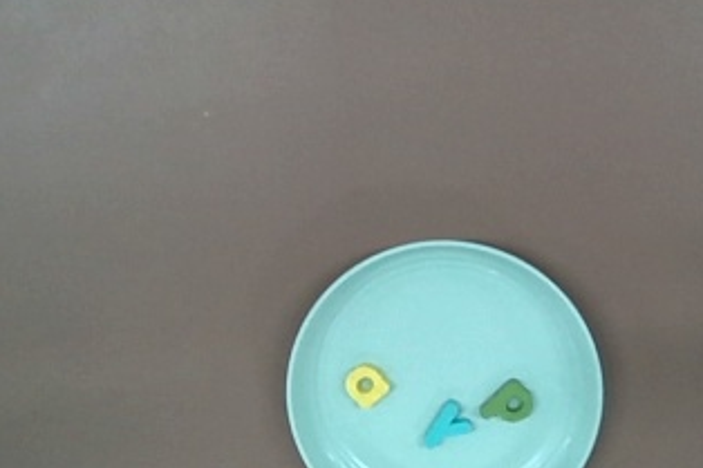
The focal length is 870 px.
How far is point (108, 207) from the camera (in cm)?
56.3
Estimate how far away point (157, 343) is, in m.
0.573
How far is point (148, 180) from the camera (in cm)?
55.9
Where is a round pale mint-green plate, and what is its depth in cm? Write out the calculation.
Position in the image: (457, 319)
Endpoints: (287, 392), (601, 392)
Size in pixels = 601 − 287 = 314 px
True size ≈ 19.6 cm
Depth = focal length × true size / size in pixels = 870 × 19.6 / 314 = 54.3 cm
